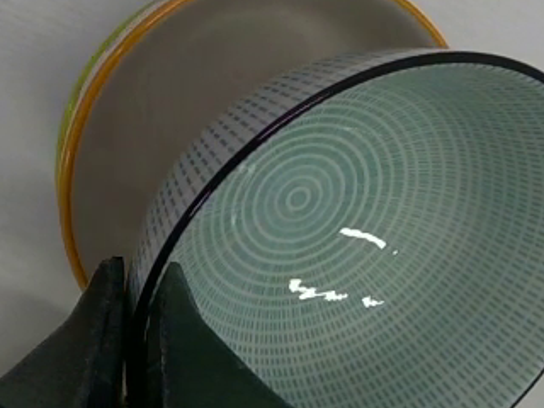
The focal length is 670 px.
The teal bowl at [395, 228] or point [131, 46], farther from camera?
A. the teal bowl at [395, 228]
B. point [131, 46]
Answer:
A
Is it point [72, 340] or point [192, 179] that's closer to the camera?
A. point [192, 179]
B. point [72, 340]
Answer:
B
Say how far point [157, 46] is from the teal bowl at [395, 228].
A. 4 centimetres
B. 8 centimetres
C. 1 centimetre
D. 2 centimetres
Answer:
B
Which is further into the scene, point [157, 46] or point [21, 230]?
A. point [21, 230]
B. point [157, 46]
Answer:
A
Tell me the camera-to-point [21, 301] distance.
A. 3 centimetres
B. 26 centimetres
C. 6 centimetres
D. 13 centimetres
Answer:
B
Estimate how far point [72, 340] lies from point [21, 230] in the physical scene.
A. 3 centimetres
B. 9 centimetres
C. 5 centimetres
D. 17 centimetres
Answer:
D
